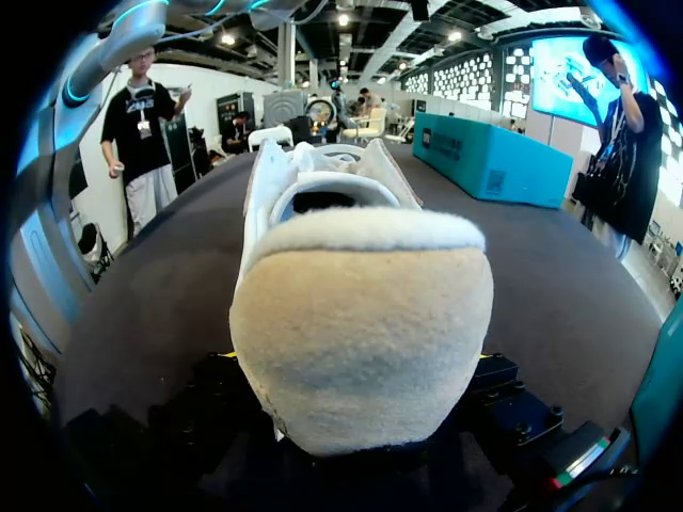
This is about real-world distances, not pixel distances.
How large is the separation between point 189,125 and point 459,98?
20.543 ft

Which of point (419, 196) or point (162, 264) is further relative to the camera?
point (419, 196)

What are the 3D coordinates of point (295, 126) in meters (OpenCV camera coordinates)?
(-0.708, -1.568, 2.185)

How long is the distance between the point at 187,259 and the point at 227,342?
146mm

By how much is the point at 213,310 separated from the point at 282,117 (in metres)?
3.202

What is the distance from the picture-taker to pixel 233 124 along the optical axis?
2.902 m

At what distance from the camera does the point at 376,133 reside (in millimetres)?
2535

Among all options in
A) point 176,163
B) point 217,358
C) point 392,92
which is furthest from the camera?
point 392,92

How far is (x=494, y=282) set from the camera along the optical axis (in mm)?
190

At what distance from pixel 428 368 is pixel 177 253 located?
12.10 inches

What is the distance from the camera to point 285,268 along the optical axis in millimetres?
45

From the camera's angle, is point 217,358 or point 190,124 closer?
point 217,358

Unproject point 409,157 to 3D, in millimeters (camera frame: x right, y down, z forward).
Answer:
(155, -309, 598)

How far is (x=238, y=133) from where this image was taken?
9.862 ft

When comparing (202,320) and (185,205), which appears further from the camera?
(185,205)

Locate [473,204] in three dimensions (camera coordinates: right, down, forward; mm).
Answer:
(198, -98, 336)

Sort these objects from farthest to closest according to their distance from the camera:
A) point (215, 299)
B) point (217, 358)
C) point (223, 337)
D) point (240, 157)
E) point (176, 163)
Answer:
point (176, 163)
point (240, 157)
point (215, 299)
point (223, 337)
point (217, 358)

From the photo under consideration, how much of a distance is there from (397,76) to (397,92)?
908 millimetres

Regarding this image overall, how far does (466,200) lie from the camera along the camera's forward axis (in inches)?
13.79

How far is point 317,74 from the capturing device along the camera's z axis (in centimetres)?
445.6

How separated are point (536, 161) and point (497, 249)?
0.268 m

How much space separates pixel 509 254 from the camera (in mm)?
225

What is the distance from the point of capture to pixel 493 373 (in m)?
0.062
